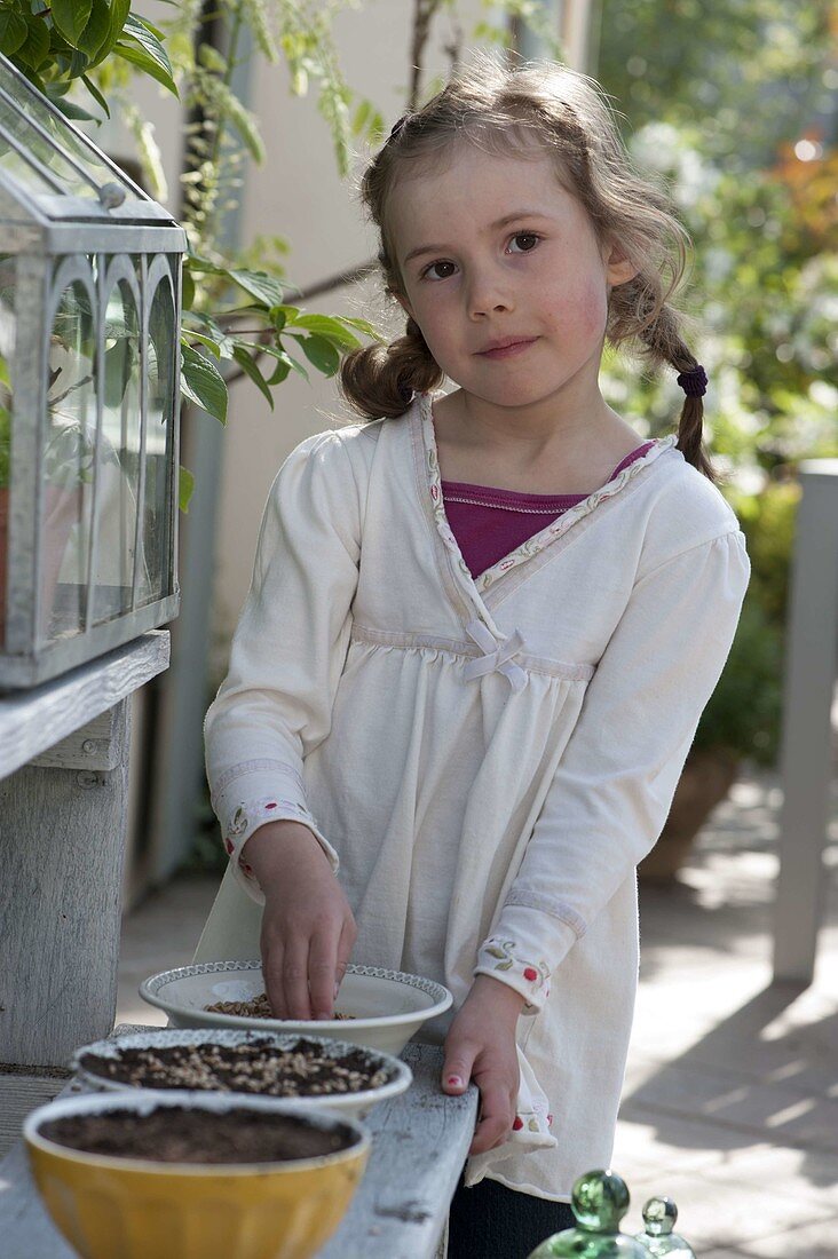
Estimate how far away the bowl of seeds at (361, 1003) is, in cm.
187.2
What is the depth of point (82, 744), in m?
1.913
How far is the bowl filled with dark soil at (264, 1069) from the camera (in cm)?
171.3
